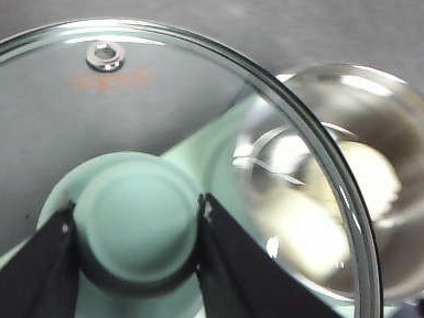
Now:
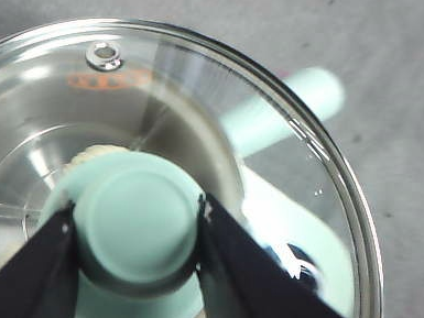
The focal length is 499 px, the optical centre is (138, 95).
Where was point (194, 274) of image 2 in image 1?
moved
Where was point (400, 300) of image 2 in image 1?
out of view
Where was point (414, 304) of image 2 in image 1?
out of view
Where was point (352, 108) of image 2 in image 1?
out of view
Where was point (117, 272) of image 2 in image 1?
moved
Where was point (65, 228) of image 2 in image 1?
on the gripper
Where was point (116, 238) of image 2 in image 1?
moved
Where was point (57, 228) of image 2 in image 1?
on the gripper
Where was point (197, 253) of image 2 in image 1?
on the gripper
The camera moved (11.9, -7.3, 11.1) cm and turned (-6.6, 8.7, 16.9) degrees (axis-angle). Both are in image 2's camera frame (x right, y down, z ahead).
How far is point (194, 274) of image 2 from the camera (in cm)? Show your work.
In image 1: it moved, so can't triangulate
Estimated depth ≈ 11.1 cm
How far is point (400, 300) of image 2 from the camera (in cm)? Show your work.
In image 1: out of view, so can't triangulate
Estimated depth ≈ 36.4 cm
